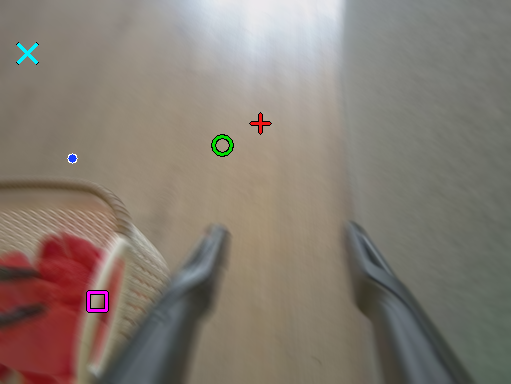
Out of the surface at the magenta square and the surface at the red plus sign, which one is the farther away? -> The surface at the red plus sign
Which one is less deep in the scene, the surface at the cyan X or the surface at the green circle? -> The surface at the green circle
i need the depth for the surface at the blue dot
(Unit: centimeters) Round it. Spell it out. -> Fifty-four centimetres
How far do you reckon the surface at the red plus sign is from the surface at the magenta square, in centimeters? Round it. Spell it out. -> Thirty-seven centimetres
